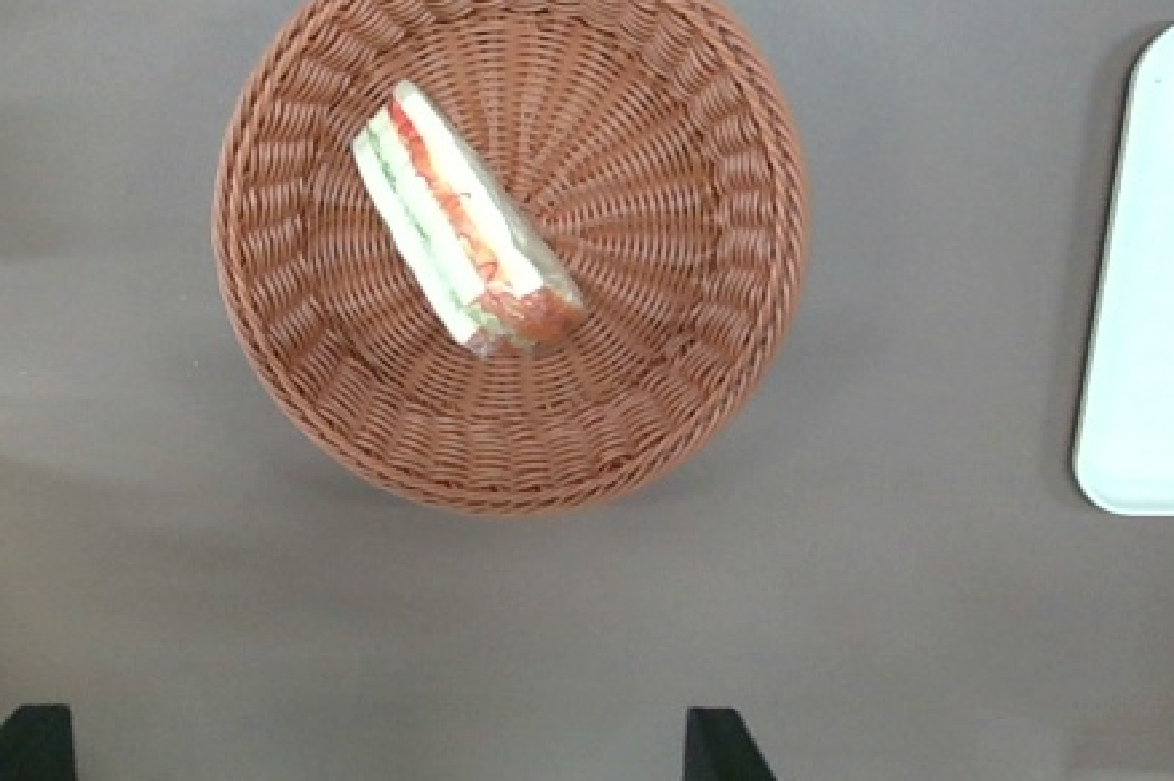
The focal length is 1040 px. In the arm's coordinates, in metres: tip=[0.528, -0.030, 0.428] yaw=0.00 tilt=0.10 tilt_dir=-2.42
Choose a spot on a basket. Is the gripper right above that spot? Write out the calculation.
Basket: pixel (621, 102)
Spot straight below the gripper: (482, 353)
Error right in the picture ≈ 0.067 m
Error up in the picture ≈ 0.110 m
Picture right, in the arm's axes = (cos(yaw), sin(yaw)) = (cos(0.00), sin(0.00)) = (1.000, 0.000)
Picture up, in the arm's axes = (-sin(yaw), cos(yaw)) = (0.000, 1.000)
Move = error right × picture right + error up × picture up = 0.067 × (1.000, 0.000) + 0.110 × (0.000, 1.000) = (0.067, 0.110) m
Goal = tip + move = (0.528, -0.030) + (0.067, 0.110) = (0.595, 0.080) m
Length of the move = √(0.067² + 0.110²) = 0.129 m
Lined up (within 0.02 m)? 0.129 ≥ 0.02, so no
